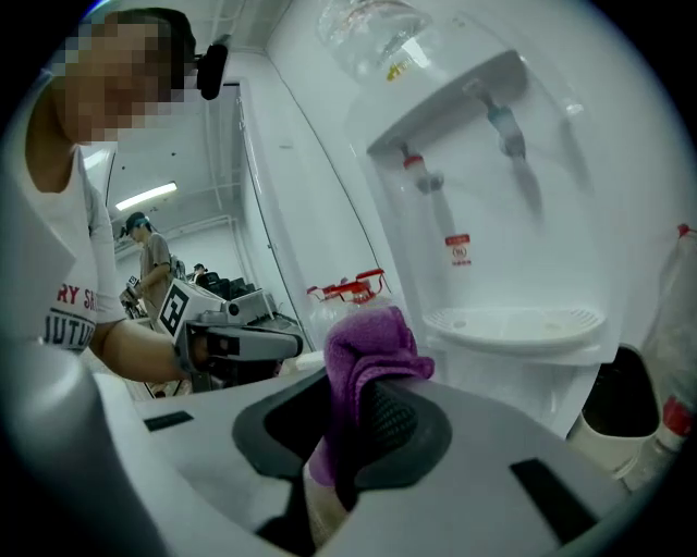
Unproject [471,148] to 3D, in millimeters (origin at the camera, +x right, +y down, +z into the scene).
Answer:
(146, -161, 137)

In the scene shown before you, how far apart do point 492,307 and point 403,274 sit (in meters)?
0.14

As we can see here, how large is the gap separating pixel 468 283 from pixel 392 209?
157 millimetres

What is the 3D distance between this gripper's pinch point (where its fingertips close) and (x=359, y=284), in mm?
359

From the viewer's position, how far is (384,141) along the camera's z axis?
19.3 cm

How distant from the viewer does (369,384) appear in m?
0.08

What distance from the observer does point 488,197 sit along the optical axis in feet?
0.48

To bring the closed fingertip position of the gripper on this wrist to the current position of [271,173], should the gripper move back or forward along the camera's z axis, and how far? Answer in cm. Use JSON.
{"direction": "forward", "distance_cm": 64.8}

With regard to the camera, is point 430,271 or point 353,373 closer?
point 353,373

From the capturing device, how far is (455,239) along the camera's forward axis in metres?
0.20

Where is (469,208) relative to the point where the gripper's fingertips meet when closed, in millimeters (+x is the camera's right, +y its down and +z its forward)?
(159, -146, 64)

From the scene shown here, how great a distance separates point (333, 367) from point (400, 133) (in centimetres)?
27.8

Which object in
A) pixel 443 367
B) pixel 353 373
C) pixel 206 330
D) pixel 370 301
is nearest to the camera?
pixel 353 373

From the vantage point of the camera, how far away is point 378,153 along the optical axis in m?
0.21

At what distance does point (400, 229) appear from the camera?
24.6 cm

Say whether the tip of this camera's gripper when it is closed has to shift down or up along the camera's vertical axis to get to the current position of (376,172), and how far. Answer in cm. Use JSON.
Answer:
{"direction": "up", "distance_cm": 22.5}

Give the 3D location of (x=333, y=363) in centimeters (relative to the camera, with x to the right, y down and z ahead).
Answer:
(-0.9, 4.7, 8.7)

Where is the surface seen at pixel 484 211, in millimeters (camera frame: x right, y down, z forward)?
(164, -86, 158)

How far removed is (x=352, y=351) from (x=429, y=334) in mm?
213

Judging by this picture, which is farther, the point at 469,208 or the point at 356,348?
the point at 469,208

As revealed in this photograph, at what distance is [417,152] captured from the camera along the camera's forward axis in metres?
0.18

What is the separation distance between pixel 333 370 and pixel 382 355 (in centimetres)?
2.9

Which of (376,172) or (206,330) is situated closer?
(206,330)

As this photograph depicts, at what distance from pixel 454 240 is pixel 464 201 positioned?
54 millimetres

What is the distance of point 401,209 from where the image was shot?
237mm

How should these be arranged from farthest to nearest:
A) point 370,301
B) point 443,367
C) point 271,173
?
point 271,173 → point 370,301 → point 443,367

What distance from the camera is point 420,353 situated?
0.29 metres
